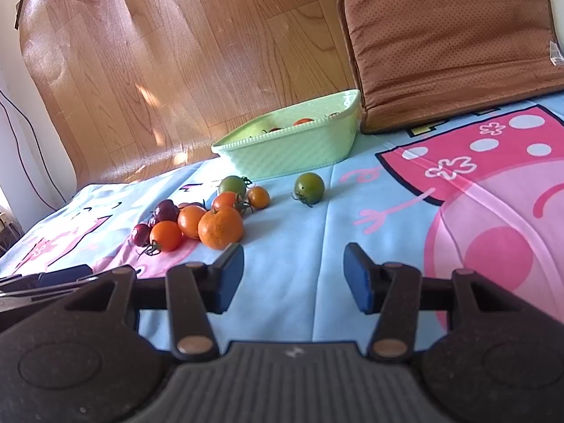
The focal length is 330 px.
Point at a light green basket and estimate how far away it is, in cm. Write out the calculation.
Location: (259, 155)
Opposite edges: (228, 158), (356, 122)
Apparent span = √((356 - 228)² + (158 - 122)²) = 133 px
Real span ≈ 14.8 cm
Depth = focal length × real span / apparent span = 330 × 14.8 / 133 = 36.7 cm
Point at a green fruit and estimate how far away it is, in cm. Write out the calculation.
Location: (308, 185)
Opposite edges: (295, 181), (323, 195)
Apparent span = √((323 - 295)² + (195 - 181)²) = 31 px
Real span ≈ 2.6 cm
Depth = focal length × real span / apparent span = 330 × 2.6 / 31 = 27.7 cm
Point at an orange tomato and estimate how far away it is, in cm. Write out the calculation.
Location: (222, 224)
Opposite edges: (199, 238), (241, 216)
Apparent span = √((241 - 199)² + (238 - 216)²) = 47 px
Real span ≈ 3.9 cm
Depth = focal length × real span / apparent span = 330 × 3.9 / 47 = 27.4 cm
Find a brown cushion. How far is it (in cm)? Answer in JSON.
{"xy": [446, 33], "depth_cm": 44.2}
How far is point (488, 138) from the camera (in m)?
0.276
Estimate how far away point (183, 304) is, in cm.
7.3
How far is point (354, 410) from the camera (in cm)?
3.9
